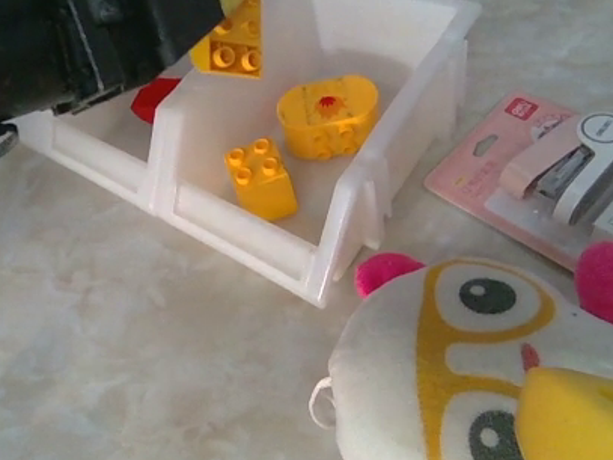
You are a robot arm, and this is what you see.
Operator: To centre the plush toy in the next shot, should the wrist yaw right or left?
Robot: Right
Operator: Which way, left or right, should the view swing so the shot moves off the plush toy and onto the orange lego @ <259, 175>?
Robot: Left
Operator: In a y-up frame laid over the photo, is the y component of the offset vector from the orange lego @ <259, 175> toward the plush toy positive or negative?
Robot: Negative
